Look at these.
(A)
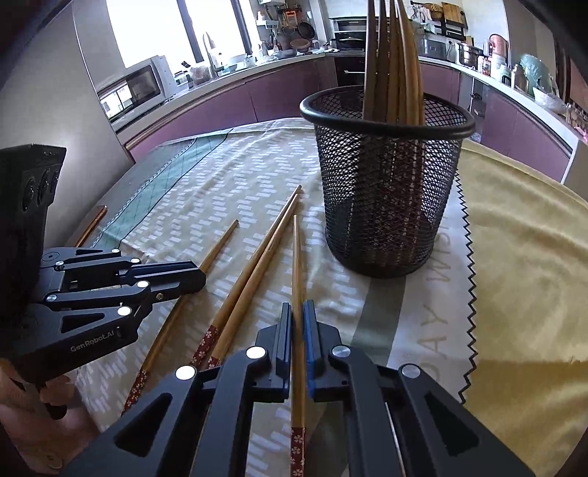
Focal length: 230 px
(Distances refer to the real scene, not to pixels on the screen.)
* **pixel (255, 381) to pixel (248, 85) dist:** 1298 mm
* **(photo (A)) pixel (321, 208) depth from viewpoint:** 185 mm
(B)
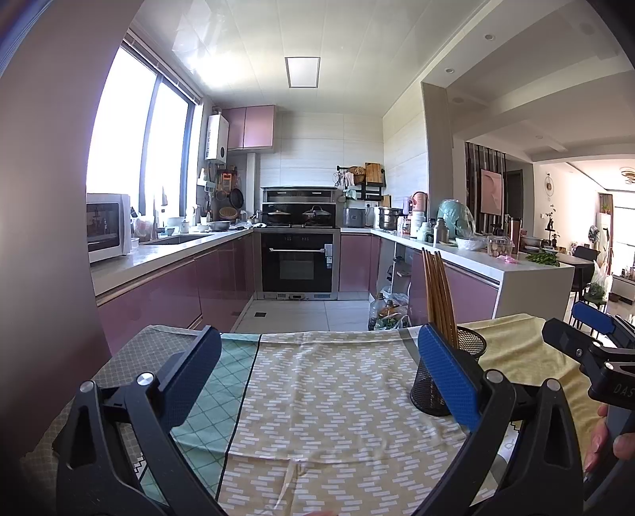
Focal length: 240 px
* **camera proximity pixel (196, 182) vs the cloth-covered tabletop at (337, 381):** the cloth-covered tabletop at (337, 381)
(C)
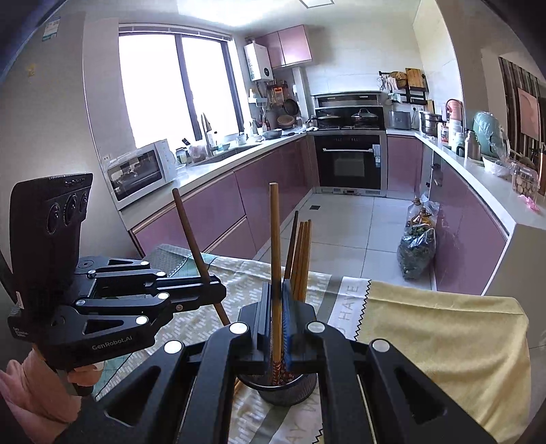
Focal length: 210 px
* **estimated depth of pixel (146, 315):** 101 mm
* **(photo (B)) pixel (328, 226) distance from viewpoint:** 2702 mm
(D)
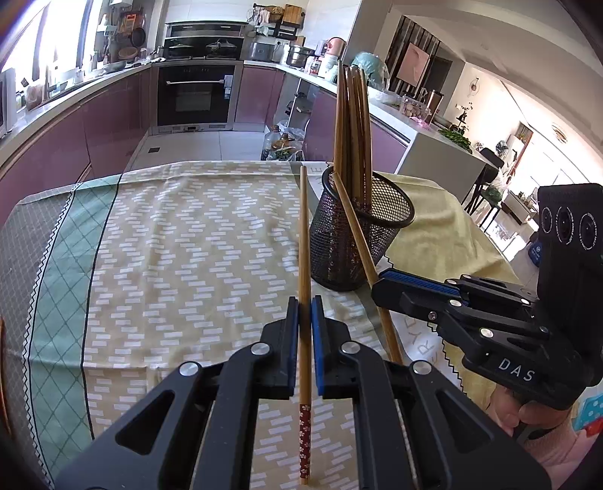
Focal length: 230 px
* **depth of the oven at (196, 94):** 1742 mm
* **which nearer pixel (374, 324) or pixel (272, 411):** pixel (272, 411)
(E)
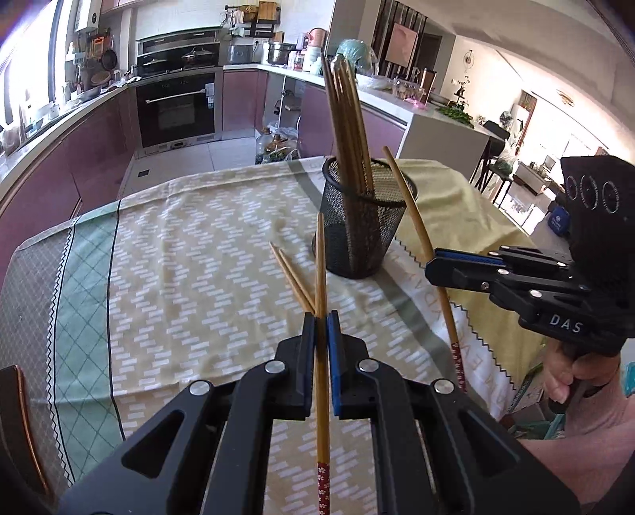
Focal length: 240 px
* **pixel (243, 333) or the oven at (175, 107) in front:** pixel (243, 333)
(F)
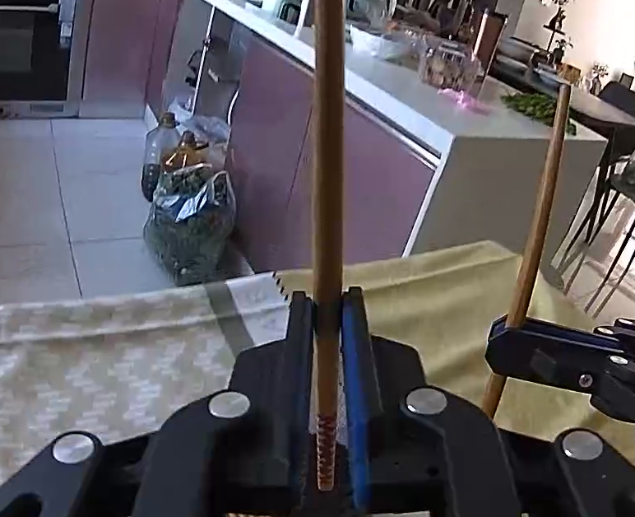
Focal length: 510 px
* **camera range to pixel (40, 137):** 2032 mm
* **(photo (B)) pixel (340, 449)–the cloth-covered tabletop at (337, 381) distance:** 130 mm
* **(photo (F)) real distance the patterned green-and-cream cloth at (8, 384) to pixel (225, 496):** 324 mm
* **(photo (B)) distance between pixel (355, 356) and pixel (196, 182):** 2410 mm
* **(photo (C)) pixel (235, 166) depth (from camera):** 1257 mm
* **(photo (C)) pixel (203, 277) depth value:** 152 mm
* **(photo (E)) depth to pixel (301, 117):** 1320 mm
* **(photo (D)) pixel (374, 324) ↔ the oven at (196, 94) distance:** 2433 mm
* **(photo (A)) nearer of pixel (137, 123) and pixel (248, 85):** pixel (137, 123)
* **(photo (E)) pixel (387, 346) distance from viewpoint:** 202 mm
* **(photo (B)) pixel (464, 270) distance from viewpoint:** 926 mm
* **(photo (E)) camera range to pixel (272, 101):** 1699 mm
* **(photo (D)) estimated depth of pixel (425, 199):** 441 mm
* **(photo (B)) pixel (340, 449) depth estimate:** 205 mm
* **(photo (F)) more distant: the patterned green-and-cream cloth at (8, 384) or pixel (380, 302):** pixel (380, 302)
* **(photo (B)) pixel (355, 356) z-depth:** 402 mm
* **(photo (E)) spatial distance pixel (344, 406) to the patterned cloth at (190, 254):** 228 mm
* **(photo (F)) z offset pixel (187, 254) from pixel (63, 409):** 1182 mm
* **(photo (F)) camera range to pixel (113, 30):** 2097 mm
